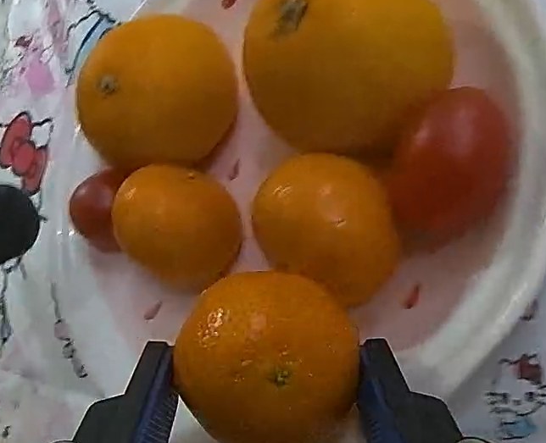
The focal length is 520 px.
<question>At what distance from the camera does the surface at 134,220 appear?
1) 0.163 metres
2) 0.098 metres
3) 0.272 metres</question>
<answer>1</answer>
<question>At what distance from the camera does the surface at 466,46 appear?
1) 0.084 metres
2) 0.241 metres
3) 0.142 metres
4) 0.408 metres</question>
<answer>3</answer>
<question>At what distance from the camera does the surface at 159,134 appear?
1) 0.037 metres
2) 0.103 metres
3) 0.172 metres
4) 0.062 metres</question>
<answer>3</answer>
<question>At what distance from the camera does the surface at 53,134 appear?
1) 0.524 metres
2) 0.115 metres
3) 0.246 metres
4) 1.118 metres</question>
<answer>3</answer>
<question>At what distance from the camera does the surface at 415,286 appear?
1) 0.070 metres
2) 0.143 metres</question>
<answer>2</answer>
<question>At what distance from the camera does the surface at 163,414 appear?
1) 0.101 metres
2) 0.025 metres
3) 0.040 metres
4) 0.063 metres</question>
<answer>1</answer>
